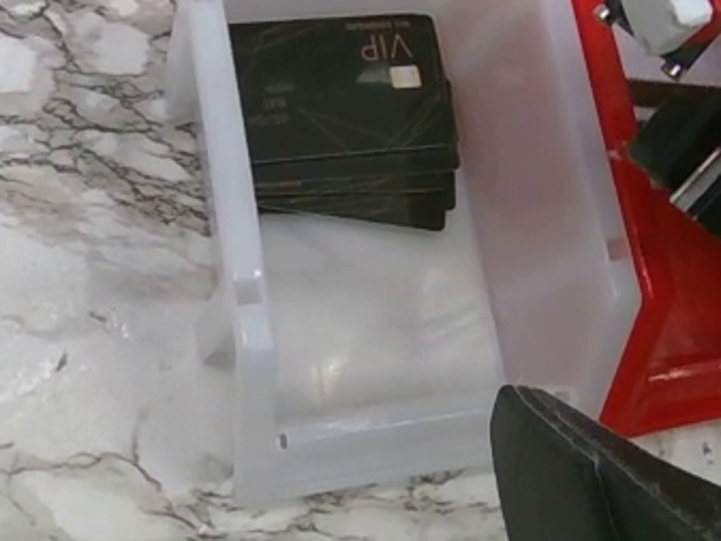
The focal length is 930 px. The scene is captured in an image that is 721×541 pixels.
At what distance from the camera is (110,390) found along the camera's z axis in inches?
12.03

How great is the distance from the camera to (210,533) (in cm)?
30.3

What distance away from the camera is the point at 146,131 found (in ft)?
1.086

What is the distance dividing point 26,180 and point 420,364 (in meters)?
0.154

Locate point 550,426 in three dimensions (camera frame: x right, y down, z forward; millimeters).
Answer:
(25, 21, 126)

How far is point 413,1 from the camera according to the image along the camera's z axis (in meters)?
0.348

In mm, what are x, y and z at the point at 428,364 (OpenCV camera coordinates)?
(24, 34, 338)

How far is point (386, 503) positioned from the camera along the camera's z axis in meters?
0.323

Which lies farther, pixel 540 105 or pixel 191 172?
pixel 191 172

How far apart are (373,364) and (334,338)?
17mm

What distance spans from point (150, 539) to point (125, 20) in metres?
0.187

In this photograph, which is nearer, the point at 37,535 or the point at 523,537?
the point at 523,537

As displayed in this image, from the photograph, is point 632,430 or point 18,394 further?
point 632,430

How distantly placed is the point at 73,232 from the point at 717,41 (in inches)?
8.20

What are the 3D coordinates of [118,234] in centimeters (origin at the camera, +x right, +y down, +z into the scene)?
(-8.5, -1.3, 31.9)

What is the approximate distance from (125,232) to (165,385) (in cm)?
5.6

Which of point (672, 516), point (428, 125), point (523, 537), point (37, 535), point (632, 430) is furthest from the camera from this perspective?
point (428, 125)

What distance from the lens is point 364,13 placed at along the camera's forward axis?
0.350 meters

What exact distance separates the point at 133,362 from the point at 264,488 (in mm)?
67

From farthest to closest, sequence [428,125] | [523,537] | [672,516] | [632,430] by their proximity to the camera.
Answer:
1. [428,125]
2. [632,430]
3. [523,537]
4. [672,516]

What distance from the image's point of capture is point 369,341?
333mm

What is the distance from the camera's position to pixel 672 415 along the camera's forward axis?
1.053 ft

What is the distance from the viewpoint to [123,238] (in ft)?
1.046
